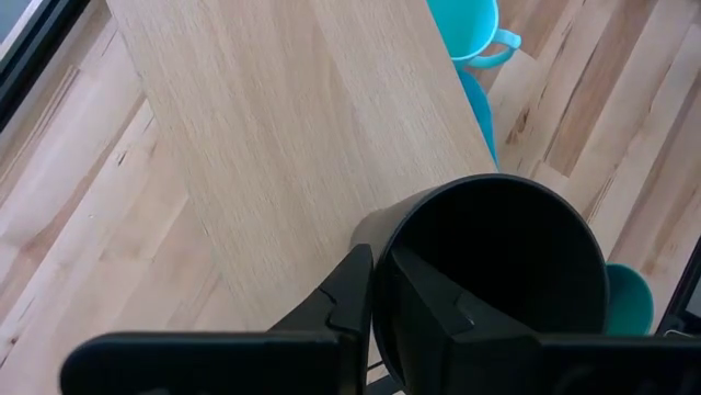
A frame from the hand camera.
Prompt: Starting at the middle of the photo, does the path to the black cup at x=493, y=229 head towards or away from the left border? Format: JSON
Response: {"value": "away from"}

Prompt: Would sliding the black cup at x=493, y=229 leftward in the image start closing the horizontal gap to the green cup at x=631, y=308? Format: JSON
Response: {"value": "no"}

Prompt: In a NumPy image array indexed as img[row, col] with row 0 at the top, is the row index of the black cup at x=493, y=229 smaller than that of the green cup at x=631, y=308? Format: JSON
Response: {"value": "yes"}

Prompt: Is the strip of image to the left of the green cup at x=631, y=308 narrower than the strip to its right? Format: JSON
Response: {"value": "no"}

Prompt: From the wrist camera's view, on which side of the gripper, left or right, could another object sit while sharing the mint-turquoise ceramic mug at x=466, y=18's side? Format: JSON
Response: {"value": "right"}

